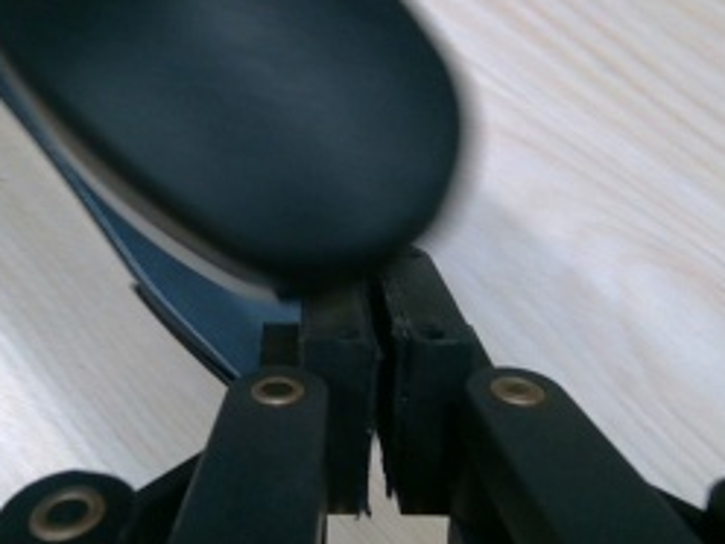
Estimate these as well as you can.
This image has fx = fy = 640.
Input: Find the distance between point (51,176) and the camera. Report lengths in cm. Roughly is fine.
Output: About 16 cm
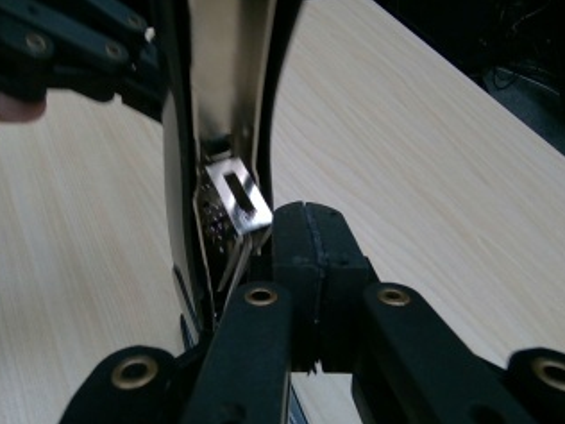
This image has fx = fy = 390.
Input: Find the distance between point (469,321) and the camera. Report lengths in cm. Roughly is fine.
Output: About 29 cm
